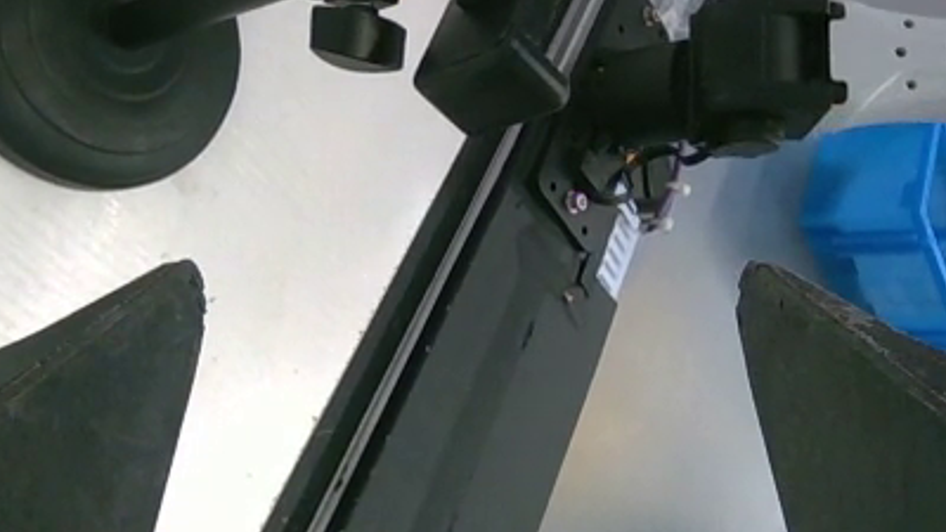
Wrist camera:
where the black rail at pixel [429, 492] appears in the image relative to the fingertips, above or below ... Below
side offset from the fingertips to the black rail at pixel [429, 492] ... Left: 0.023m
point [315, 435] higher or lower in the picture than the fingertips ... Lower
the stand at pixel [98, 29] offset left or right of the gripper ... Left: 0.130m
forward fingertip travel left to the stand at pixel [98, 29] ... 0.159m
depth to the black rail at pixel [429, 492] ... 0.444m
